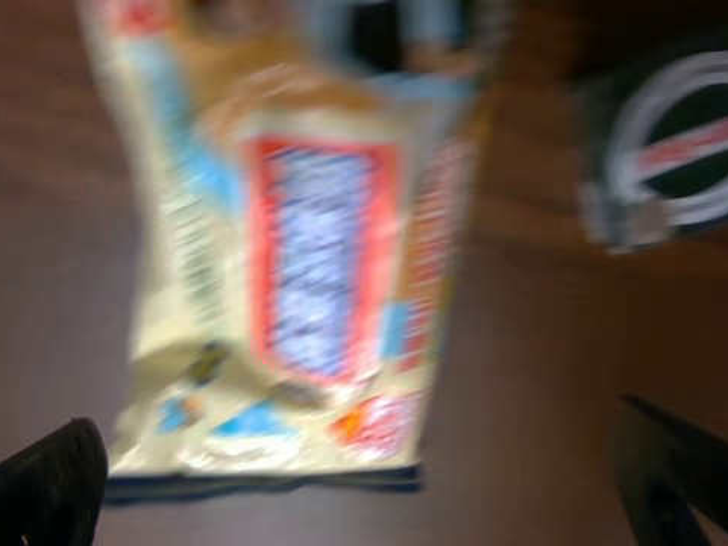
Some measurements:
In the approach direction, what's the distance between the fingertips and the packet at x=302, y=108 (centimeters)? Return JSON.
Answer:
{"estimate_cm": 7.2}
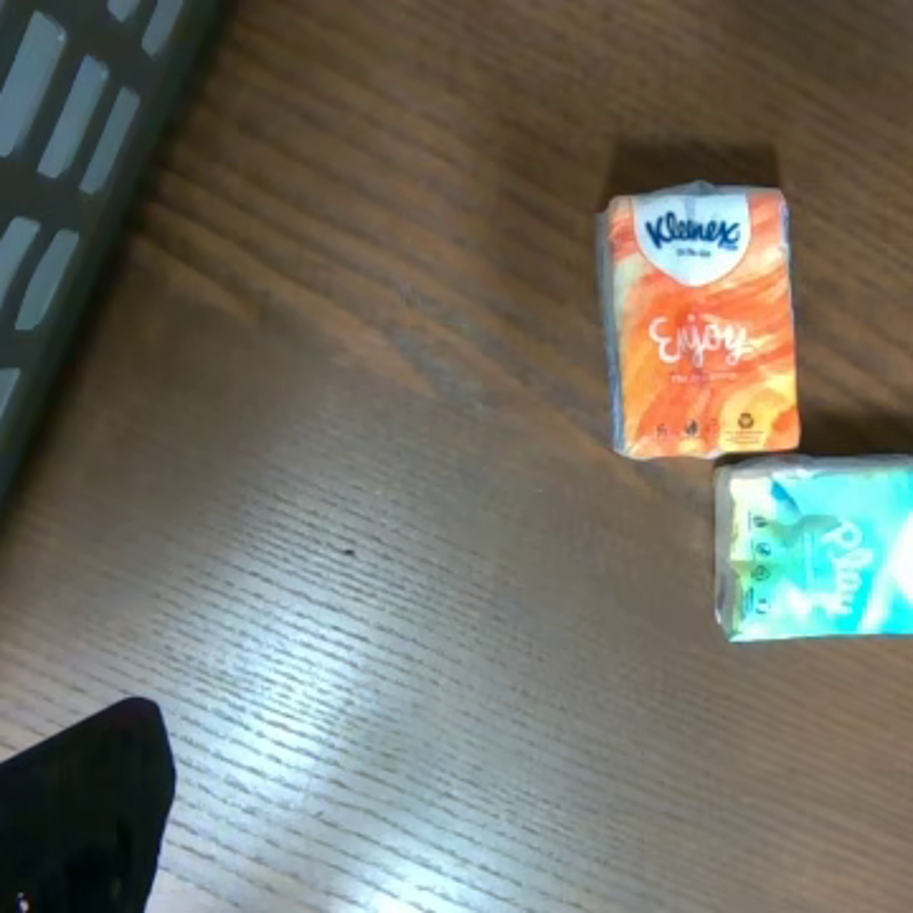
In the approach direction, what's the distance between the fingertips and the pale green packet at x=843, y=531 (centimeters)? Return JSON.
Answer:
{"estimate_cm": 13.3}
